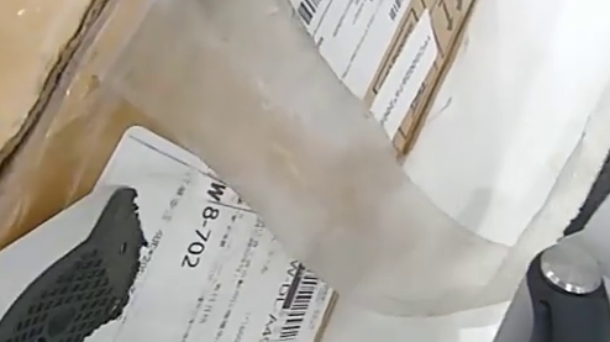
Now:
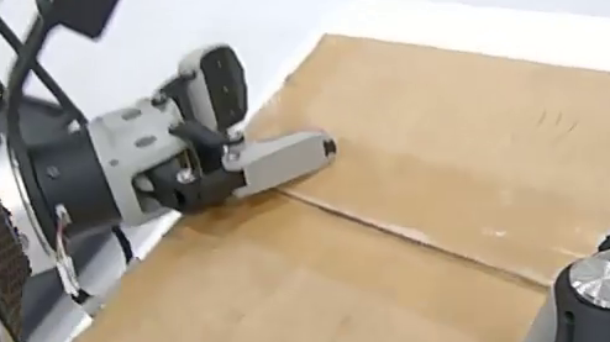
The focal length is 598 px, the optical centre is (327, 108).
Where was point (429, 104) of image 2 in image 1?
out of view
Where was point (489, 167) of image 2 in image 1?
out of view
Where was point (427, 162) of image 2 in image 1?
out of view
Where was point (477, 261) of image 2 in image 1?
out of view
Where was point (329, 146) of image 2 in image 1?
out of view
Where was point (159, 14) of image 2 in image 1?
out of view
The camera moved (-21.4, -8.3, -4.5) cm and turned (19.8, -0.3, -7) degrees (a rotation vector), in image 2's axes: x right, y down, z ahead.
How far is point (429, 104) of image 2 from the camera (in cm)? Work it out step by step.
In image 1: out of view, so can't triangulate
Estimated depth ≈ 31.8 cm
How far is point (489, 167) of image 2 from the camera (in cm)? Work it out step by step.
In image 1: out of view, so can't triangulate
Estimated depth ≈ 27.7 cm
